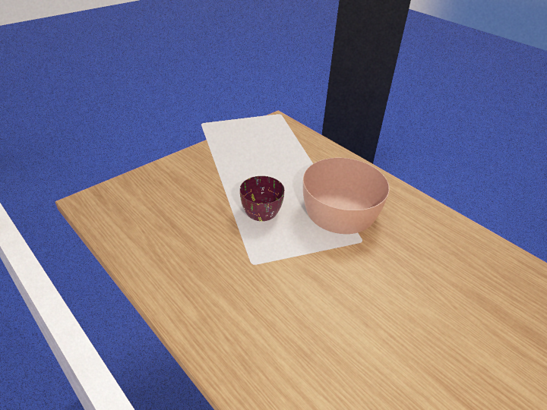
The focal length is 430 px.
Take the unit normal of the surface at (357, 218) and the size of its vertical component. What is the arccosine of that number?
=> about 84 degrees
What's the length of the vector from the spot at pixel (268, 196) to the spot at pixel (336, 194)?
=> about 0.18m
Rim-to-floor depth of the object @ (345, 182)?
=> about 0.09m
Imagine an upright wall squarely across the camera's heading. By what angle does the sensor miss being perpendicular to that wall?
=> about 49 degrees
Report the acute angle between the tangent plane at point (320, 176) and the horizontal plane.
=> about 79 degrees
